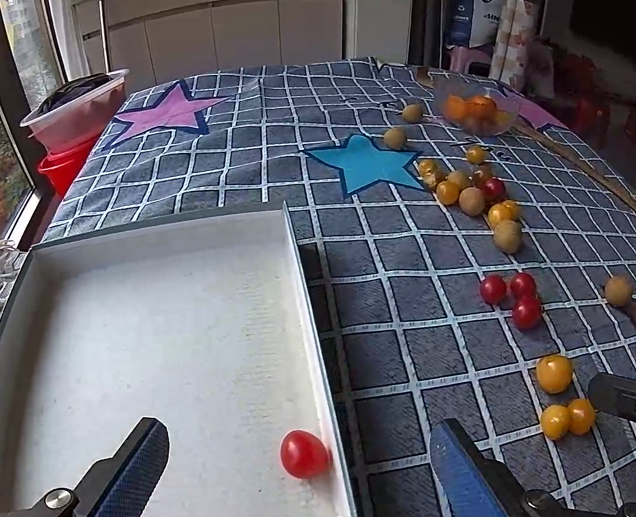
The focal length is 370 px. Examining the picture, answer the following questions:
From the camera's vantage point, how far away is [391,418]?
0.18 metres

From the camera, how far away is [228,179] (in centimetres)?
34.3

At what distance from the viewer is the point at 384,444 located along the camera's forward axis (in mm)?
174

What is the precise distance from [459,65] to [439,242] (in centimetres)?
174.7

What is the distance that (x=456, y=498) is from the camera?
8.0 centimetres

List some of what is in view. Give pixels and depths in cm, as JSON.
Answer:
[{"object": "white tray", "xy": [174, 246], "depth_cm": 26.4}]

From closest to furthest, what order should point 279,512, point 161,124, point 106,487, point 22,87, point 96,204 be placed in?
point 106,487 < point 279,512 < point 96,204 < point 161,124 < point 22,87

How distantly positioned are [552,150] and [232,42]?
1.45m

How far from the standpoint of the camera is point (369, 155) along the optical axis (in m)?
0.39

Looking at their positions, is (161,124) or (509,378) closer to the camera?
(509,378)

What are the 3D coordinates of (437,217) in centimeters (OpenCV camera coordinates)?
(10.3, -3.8, 31.3)

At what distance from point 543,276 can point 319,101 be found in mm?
389

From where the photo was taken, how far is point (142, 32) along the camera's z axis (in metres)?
1.27

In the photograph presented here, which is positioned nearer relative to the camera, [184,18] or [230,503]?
[230,503]

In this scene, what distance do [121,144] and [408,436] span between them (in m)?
0.47

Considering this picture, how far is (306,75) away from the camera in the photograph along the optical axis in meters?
0.59

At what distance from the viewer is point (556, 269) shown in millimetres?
276

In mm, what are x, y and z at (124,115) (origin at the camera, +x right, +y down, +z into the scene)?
(-303, -243, 516)
